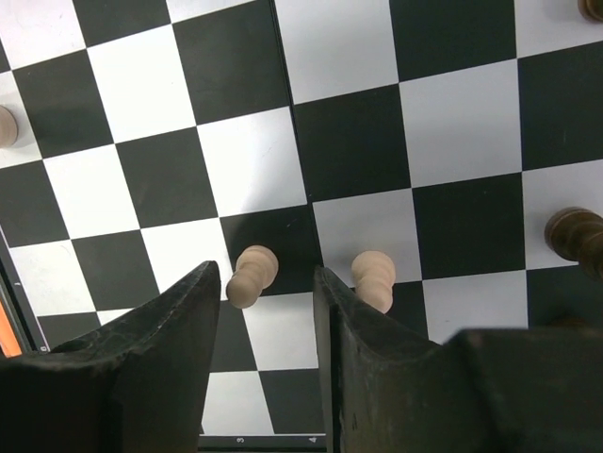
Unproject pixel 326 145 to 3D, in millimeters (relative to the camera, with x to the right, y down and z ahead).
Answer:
(9, -28, 143)

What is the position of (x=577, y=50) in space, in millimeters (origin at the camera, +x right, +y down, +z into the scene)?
(82, -53, 124)

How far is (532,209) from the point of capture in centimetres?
14.0

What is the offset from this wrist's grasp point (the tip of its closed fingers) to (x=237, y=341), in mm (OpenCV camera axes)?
(-14, 32, 25)

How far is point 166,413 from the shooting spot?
78 millimetres

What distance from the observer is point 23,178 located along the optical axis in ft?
0.544

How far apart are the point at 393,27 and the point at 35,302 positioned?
194mm

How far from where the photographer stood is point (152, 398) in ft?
0.229

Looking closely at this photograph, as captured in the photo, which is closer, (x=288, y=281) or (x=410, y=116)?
(x=410, y=116)

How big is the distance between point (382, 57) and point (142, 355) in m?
0.113

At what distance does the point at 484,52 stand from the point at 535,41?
14 mm

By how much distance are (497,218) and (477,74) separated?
49 millimetres

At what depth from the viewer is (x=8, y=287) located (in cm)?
18.4

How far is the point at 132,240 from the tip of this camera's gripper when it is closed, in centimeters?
6.1

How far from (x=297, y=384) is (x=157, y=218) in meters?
0.093

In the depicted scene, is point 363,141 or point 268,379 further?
point 268,379

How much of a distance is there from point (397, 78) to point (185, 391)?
0.367ft

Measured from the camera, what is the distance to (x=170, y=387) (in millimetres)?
80

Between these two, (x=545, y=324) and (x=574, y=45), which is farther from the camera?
(x=545, y=324)

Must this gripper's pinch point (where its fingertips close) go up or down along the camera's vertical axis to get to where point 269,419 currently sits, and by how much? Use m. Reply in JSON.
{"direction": "down", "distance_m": 0.071}

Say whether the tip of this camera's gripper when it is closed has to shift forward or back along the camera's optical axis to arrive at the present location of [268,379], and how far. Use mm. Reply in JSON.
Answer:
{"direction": "forward", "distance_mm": 29}

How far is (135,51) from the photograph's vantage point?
142 millimetres

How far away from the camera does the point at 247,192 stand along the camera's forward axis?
0.152 m

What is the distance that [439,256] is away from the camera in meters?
0.149

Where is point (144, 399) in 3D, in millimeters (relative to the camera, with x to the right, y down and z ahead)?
(-26, 29, 66)

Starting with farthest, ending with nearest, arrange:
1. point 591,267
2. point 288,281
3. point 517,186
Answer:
point 288,281, point 517,186, point 591,267

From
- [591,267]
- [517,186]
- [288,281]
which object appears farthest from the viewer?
[288,281]
